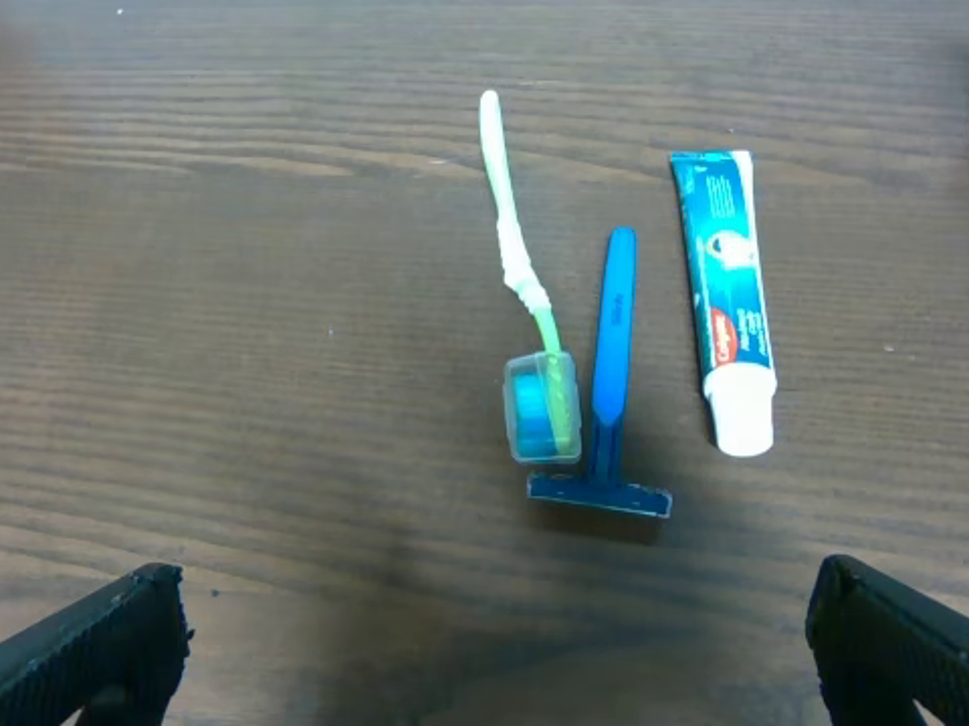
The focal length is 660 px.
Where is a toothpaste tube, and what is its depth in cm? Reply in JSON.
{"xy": [713, 172], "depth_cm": 25.5}
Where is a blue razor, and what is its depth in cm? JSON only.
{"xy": [602, 493], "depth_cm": 19.5}
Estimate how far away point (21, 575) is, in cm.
20.0
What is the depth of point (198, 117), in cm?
32.0
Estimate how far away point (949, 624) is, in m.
0.070
